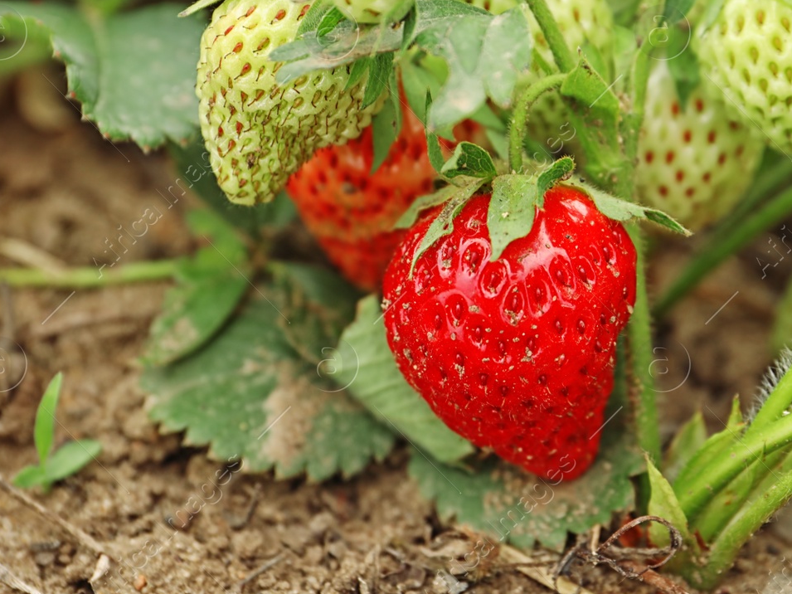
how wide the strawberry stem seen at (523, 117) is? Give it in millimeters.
2 mm.
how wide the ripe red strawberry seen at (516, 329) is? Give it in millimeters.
32 mm.
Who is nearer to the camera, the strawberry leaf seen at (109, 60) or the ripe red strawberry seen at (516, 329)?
The ripe red strawberry.
